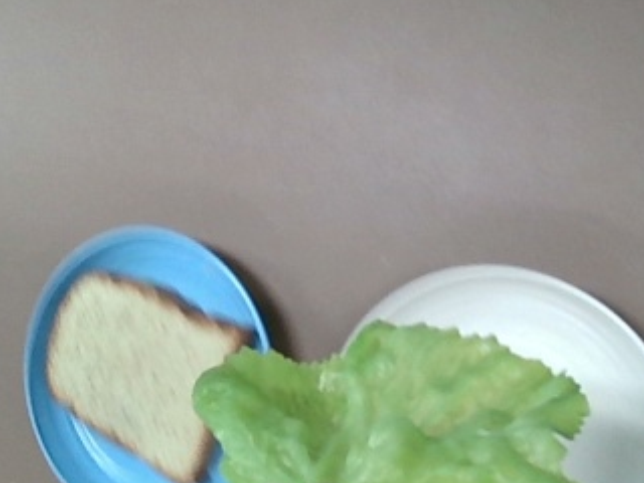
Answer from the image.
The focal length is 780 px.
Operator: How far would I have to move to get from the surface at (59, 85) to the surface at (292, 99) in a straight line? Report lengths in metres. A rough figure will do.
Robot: 0.19 m
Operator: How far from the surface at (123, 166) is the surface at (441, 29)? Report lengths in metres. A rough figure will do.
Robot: 0.24 m
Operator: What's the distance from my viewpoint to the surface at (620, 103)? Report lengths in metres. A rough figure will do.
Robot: 0.42 m
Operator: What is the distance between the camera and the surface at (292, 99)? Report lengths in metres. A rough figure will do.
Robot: 0.50 m
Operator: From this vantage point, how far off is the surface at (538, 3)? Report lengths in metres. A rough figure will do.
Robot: 0.44 m
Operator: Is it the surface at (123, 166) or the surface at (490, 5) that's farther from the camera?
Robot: the surface at (123, 166)
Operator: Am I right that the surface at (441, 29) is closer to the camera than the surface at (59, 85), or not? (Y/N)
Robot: Y
